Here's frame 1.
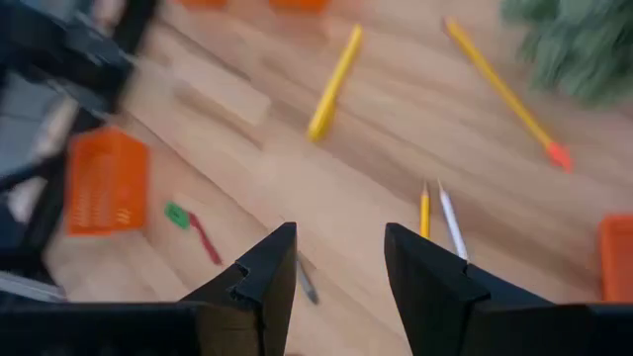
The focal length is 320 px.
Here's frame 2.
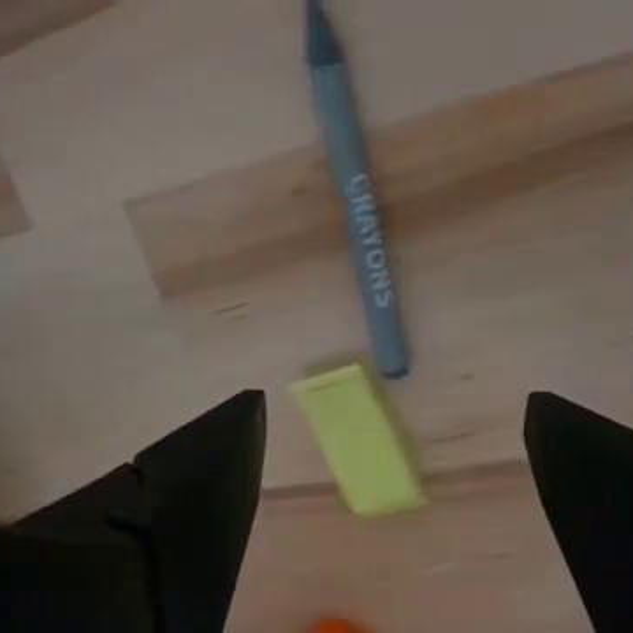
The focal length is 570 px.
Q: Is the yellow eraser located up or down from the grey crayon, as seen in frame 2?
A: Down
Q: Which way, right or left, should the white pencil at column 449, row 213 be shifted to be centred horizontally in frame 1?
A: Left
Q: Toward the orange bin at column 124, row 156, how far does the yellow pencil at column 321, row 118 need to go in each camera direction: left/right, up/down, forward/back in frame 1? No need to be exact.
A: 281 mm to the left, 35 mm down, 102 mm forward
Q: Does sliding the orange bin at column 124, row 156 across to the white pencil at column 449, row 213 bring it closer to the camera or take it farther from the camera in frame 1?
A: Closer
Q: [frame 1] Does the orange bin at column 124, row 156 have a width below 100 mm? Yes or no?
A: No
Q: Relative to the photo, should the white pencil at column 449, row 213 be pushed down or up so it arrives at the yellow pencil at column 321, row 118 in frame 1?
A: Up
